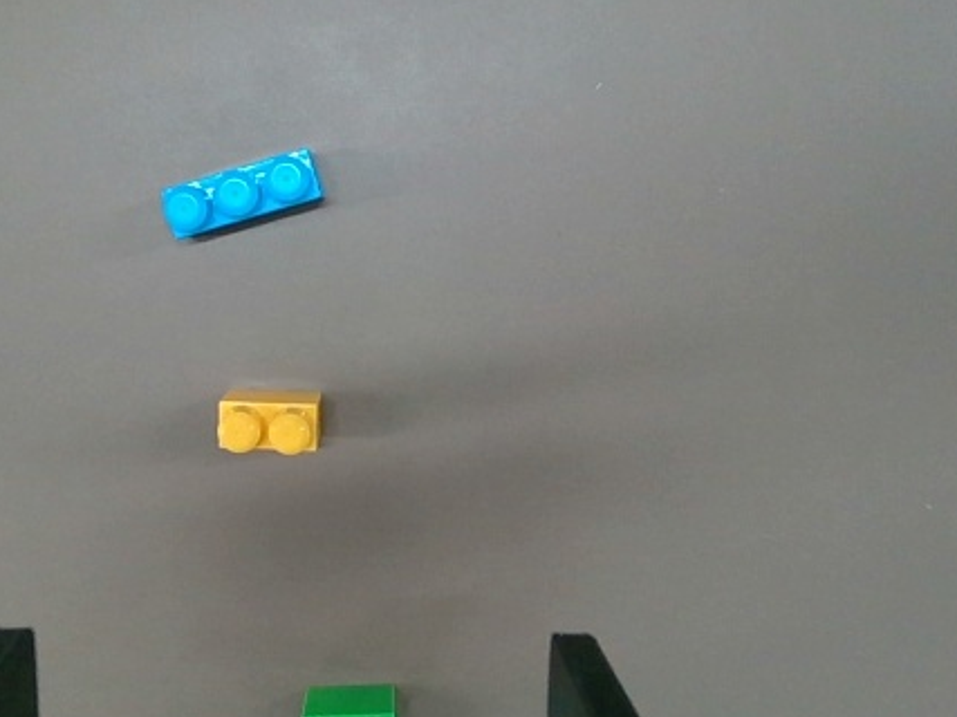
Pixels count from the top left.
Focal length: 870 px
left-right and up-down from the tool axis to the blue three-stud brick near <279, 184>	left: 3 centimeters / up: 11 centimeters
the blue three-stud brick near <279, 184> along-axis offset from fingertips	37 centimeters
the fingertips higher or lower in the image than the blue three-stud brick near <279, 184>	lower
